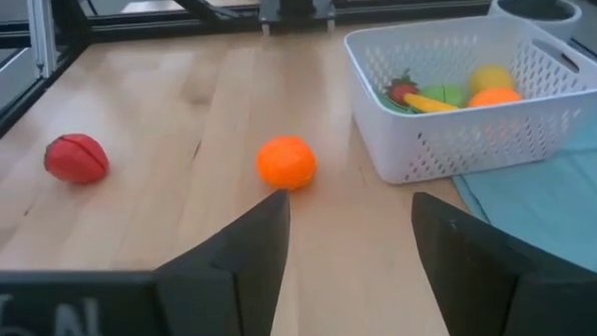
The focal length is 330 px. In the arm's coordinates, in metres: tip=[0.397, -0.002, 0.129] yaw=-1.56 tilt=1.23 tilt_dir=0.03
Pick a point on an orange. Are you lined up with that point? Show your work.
Orange: pixel (285, 158)
Where the gripper would land, going straight down: below the image
Offset right in the image ≈ -0.044 m
Offset up in the image ≈ 0.140 m
Image right, in the arm's axes = (cos(yaw), sin(yaw)) = (cos(-1.56), sin(-1.56)) = (0.011, -1.000)
Image up, in the arm's axes = (-sin(yaw), cos(yaw)) = (1.000, 0.011)
Move = offset right · image right + offset up · image up = -0.044 · (0.011, -1.000) + 0.140 · (1.000, 0.011) = (0.140, 0.046) m
Target = tip + move = (0.397, -0.002) + (0.140, 0.046) = (0.537, 0.044) m
Distance to move = √(0.140² + 0.046²) = 0.147 m
Lined up (within 0.02 m)? 0.147 ≥ 0.02, so no
